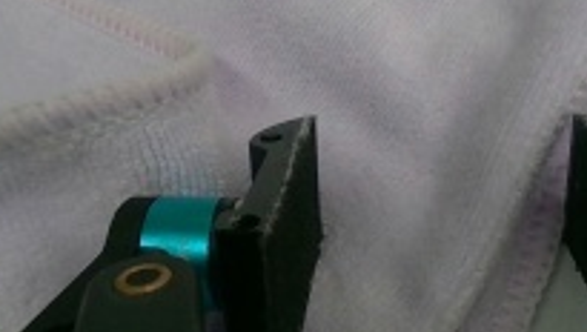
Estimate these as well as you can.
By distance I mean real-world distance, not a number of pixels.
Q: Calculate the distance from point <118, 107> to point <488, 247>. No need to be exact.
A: 7 cm
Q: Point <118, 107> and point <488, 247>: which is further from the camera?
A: point <118, 107>
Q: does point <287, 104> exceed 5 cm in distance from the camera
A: yes
